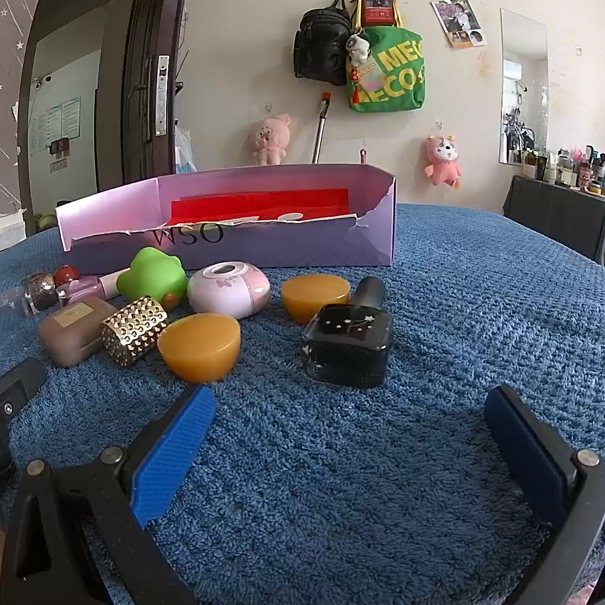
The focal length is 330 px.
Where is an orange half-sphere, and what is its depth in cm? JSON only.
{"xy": [198, 347], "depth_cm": 12.0}
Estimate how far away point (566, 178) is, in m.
1.244
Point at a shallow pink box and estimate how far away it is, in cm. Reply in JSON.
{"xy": [107, 240], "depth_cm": 20.9}
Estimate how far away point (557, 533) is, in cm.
4.0
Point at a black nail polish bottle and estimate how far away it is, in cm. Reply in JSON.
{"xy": [348, 338], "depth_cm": 12.3}
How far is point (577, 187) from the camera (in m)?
1.296
